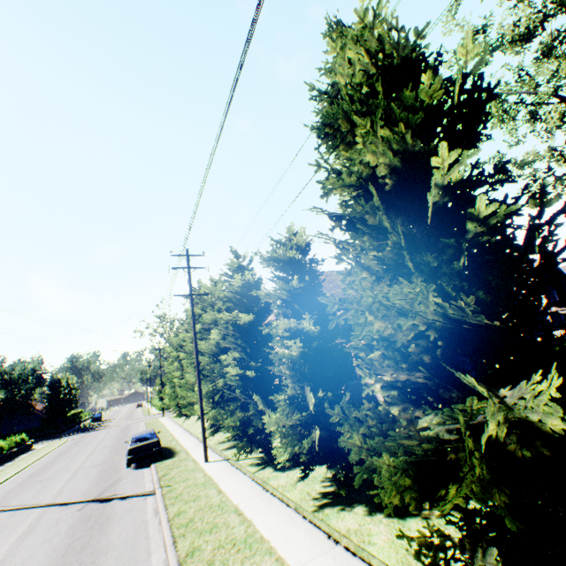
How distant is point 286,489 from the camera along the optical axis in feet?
31.8

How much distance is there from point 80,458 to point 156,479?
1475 centimetres

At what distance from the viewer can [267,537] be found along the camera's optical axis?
22.7 ft

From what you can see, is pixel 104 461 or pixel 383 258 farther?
pixel 104 461

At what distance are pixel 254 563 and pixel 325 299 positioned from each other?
5.89 metres

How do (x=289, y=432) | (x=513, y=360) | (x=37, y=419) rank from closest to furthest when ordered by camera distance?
(x=513, y=360) → (x=289, y=432) → (x=37, y=419)

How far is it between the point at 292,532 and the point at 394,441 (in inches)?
185

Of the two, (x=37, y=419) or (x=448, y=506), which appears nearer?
(x=448, y=506)

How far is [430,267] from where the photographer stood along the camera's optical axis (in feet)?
14.7

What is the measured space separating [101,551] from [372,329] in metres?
9.81

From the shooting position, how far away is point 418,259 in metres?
4.61

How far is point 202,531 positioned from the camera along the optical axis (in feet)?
25.4

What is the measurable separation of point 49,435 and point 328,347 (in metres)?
60.3

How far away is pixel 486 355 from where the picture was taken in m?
5.12

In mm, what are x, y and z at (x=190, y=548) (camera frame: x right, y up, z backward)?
(-2301, -6617, -7047)

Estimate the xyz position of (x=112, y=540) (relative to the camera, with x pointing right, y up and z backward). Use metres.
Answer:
(-5.06, -7.66, -8.41)

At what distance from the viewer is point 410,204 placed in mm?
5969

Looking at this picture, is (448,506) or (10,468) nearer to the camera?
(448,506)

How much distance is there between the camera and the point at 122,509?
34.8ft

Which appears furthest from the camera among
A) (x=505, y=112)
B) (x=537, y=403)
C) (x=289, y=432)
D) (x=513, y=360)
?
(x=505, y=112)

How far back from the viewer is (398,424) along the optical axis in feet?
16.8

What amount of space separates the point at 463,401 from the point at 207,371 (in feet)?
54.3

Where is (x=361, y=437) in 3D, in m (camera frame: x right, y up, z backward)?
(1.25, -2.46, -4.50)
